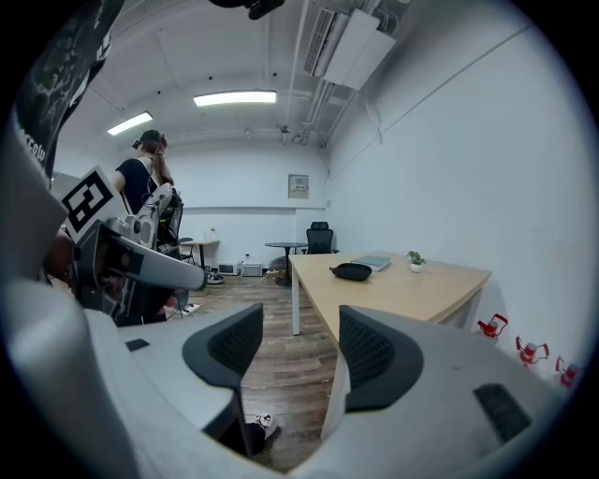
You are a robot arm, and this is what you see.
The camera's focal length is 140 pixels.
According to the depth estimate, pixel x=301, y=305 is 1.74 meters from the camera.
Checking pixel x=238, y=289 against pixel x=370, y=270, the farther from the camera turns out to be pixel x=238, y=289.
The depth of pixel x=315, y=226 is 2.80 meters.
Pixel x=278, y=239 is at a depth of 3.14 meters.
